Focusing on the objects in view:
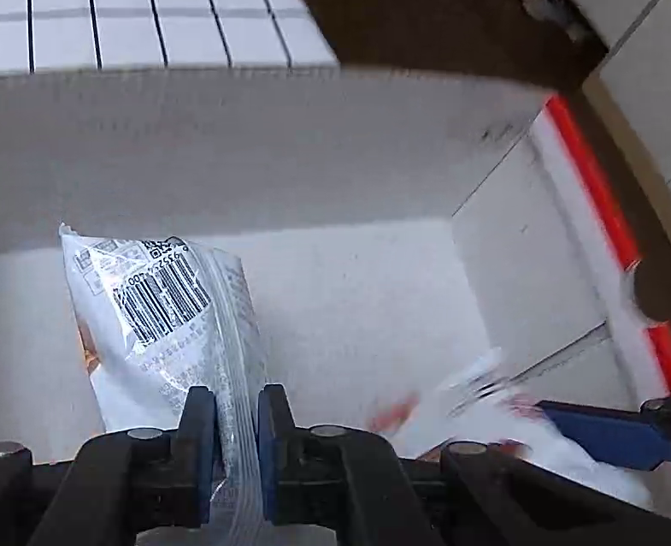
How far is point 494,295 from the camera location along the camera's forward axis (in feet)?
1.068

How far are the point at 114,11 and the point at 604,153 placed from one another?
66.54 inches

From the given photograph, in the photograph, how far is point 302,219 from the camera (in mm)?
310

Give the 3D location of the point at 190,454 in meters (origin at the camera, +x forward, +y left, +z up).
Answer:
(0.100, 0.023, -0.030)

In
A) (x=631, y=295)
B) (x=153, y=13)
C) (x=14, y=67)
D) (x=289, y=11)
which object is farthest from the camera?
(x=289, y=11)

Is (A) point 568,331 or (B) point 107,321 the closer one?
(B) point 107,321

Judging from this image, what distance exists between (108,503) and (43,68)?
298 mm

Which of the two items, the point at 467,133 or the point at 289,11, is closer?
the point at 467,133

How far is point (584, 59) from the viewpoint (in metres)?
1.959

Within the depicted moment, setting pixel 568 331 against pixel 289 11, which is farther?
pixel 289 11

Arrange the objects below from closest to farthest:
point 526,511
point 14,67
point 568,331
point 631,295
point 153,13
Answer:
1. point 526,511
2. point 631,295
3. point 568,331
4. point 14,67
5. point 153,13

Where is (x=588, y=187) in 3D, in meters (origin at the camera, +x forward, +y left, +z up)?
(0.260, -0.110, 0.035)

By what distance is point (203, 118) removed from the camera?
0.734 ft

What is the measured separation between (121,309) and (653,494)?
0.694 ft

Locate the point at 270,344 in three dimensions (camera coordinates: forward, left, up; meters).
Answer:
(0.284, 0.029, -0.032)

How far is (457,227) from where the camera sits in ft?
1.147

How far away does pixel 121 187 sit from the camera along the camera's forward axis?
24.2 cm

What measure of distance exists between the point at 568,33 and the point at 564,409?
2092 mm

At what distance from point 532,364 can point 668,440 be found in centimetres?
12.8

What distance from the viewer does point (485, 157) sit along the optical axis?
307 mm

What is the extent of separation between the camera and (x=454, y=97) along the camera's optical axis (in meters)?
0.259

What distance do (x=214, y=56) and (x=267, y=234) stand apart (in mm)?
122

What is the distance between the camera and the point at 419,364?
30.9 cm
